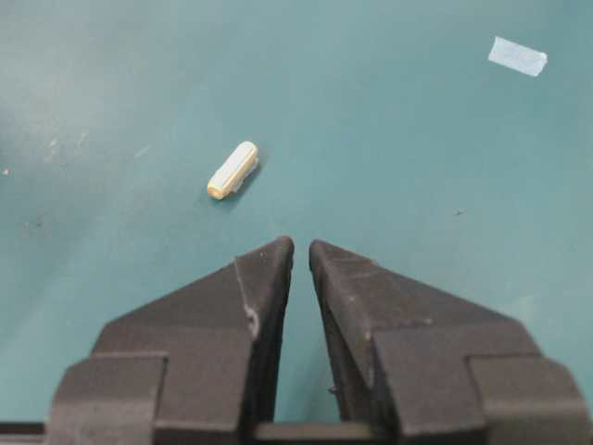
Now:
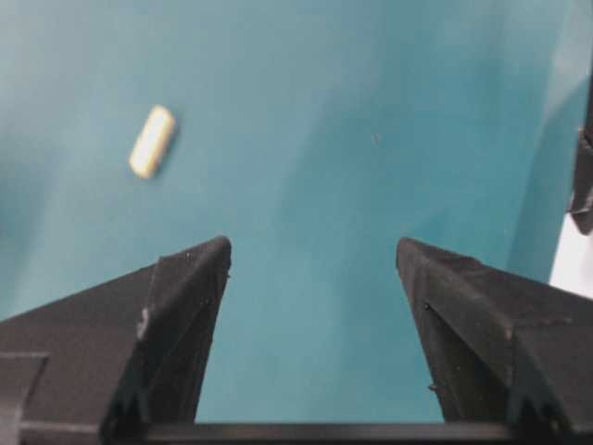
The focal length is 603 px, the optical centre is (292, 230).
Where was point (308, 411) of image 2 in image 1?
out of view
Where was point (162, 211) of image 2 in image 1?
[228, 239]
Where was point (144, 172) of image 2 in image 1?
[219, 193]
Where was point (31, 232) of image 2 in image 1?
[80, 231]
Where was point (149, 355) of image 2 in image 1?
on the gripper
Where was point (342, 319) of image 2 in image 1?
hidden
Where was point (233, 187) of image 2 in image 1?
[307, 230]
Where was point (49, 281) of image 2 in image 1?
[86, 285]
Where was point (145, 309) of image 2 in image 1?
on the gripper
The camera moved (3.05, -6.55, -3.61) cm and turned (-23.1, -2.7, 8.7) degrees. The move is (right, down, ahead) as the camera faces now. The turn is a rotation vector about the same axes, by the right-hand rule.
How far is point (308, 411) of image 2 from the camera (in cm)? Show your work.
Match in image 1: out of view, so can't triangulate
Depth ≈ 21.6 cm
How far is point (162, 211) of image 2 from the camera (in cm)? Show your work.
Match in image 1: (228, 239)
Lens distortion: small
Corrected for the turn = (228, 239) rotated by (23.1, 2.7, -8.7) degrees = (236, -7)
Disparity in y = -7 - 211 = -218 px
Pixels from centre = -7 - 230 = -237 px
Depth = (focal length * move down - pixels from centre * move ahead) / disparity = (603 * (-6.55) - (-237) * (-3.61)) / (-218) = (-3949.65 - 855.57) / (-218) = -4805.22 / (-218) = 22.0 cm
